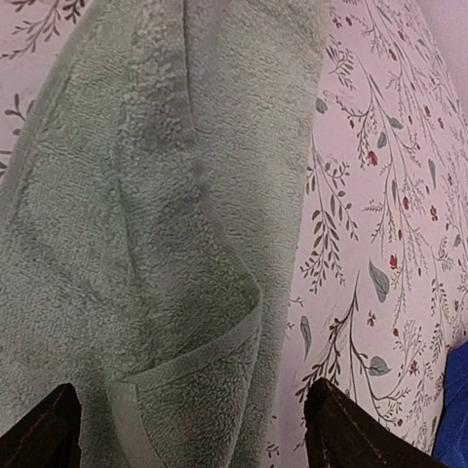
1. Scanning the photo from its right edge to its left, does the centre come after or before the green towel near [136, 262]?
before
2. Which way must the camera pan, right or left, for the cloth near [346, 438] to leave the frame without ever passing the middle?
left
